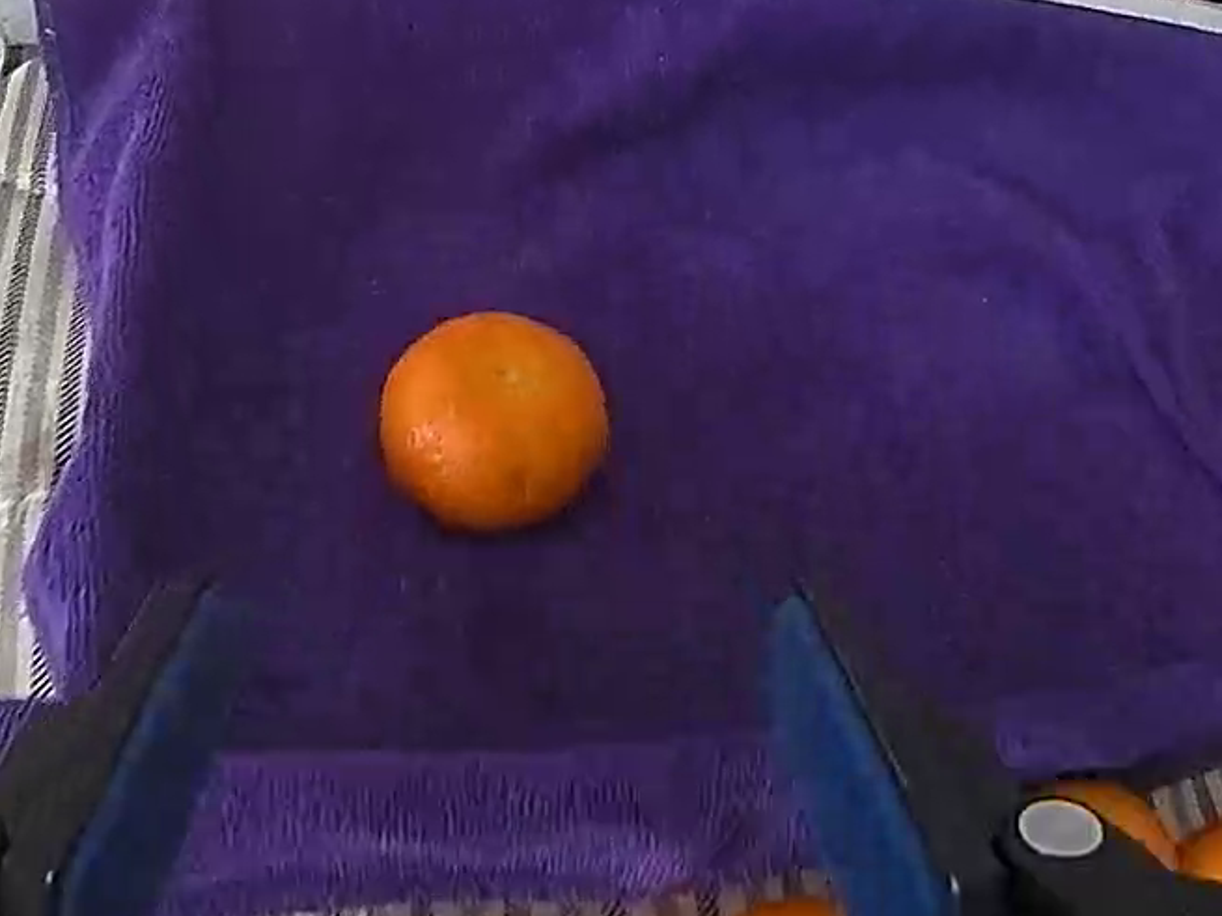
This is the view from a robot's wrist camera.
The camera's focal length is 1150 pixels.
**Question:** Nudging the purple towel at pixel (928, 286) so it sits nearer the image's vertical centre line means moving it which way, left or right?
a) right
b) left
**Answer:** b

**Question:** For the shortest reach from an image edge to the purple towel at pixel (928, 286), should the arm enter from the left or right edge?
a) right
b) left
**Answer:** a

